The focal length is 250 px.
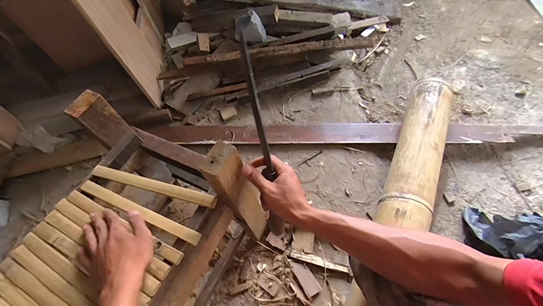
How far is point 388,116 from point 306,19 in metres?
0.57

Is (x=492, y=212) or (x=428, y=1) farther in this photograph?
(x=428, y=1)

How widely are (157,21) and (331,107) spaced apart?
0.95 m

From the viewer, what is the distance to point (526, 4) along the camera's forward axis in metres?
1.16

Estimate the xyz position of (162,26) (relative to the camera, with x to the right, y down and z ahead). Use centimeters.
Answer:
(-55.5, -64.6, 129.3)

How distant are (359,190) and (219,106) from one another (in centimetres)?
61.3

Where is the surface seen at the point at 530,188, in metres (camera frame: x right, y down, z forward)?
(0.781, 0.106, 0.762)

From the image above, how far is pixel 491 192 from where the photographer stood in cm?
76.6

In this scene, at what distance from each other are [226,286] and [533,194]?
92.7 cm

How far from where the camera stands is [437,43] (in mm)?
1120

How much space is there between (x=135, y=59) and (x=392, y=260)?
38.65 inches

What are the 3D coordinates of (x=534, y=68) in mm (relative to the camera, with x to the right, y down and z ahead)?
(1077, -347, 1036)

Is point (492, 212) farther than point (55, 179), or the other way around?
point (55, 179)

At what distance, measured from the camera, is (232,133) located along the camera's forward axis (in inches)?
36.01

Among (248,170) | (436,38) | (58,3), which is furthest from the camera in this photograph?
(436,38)

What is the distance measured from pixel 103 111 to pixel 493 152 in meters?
1.12

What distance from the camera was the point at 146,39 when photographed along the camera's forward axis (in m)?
1.05

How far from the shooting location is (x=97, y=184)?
503 millimetres

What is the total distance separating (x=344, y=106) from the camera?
3.105 ft

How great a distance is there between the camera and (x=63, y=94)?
111.6 cm

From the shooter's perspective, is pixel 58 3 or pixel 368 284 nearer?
pixel 368 284

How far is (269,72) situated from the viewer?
3.535 feet

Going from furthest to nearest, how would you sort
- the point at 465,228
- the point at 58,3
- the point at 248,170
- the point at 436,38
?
1. the point at 436,38
2. the point at 58,3
3. the point at 465,228
4. the point at 248,170
